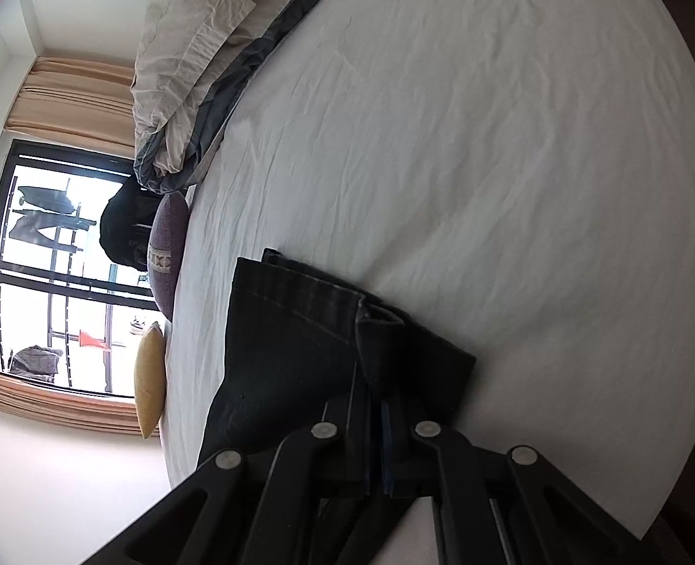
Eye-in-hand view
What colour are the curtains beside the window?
Beige or tan
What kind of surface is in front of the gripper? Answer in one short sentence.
It is a bed covered with a pale, slightly wrinkled sheet.
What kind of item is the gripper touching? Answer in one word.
Clothing
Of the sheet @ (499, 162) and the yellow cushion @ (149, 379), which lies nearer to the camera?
Of the yellow cushion @ (149, 379) and the sheet @ (499, 162), the one nearer the lens is the sheet.
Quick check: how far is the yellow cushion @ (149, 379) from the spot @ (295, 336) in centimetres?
Between the yellow cushion @ (149, 379) and the spot @ (295, 336), the distance is 105.8cm.
